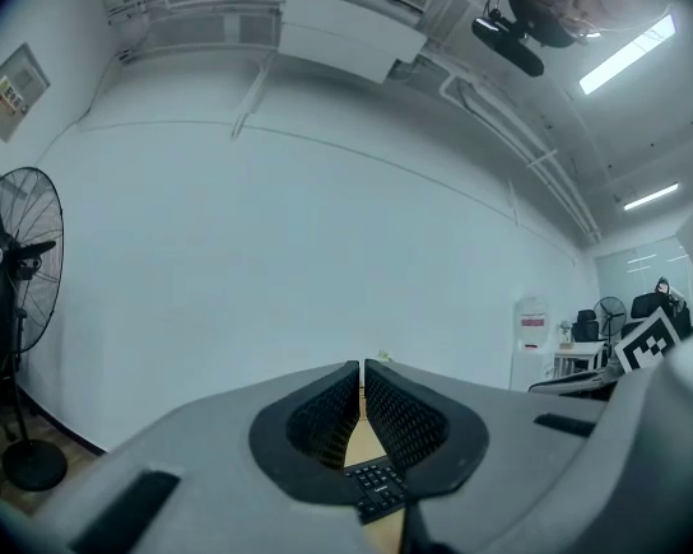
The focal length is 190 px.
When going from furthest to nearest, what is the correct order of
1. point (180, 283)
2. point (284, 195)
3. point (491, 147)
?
point (491, 147), point (284, 195), point (180, 283)

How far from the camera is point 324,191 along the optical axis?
1.003 meters

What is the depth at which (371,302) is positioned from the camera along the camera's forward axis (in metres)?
0.981

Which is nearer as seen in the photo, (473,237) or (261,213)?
(261,213)

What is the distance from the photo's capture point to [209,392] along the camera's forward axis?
0.696 metres

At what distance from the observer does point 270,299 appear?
2.767 ft

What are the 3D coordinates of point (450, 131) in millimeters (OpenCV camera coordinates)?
(1063, -1488, 1518)

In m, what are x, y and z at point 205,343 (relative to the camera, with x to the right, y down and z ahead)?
(-0.622, 0.299, 0.731)

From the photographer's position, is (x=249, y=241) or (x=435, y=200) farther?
(x=435, y=200)

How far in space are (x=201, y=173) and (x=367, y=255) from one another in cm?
101.3

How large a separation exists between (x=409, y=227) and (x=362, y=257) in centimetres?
39.1

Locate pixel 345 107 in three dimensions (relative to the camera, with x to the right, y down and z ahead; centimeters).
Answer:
(-1.5, -129.9, 117.1)

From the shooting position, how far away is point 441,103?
5.078 feet

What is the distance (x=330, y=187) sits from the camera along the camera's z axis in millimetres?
1018

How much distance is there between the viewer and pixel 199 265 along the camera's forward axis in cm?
76.9

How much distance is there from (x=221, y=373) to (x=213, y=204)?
31.66 inches

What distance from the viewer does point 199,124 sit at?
0.833 meters

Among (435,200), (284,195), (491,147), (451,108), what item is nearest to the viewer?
(284,195)

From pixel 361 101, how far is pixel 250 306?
67.99 inches

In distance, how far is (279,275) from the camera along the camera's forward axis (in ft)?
2.857

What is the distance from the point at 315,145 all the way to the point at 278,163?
0.895 feet

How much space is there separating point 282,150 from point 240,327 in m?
0.984

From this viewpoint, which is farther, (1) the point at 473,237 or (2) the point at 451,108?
(2) the point at 451,108
